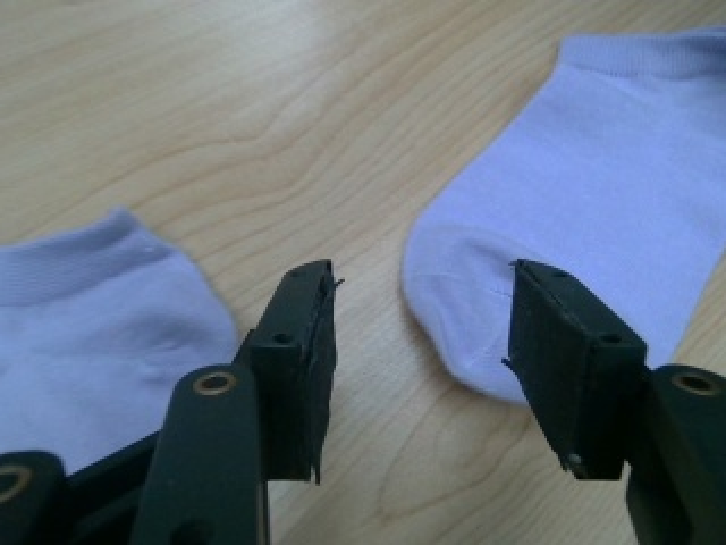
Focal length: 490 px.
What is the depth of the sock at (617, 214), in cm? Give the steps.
True size ≈ 8.3 cm
Edges: (509, 125), (704, 285)
Size in pixels = √((704 - 509)² + (285 - 125)²) = 252 px
Depth = focal length · true size / size in pixels = 490 · 8.3 / 252 = 16.1 cm
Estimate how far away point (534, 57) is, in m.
0.201
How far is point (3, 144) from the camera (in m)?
0.167
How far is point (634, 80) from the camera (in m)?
0.191
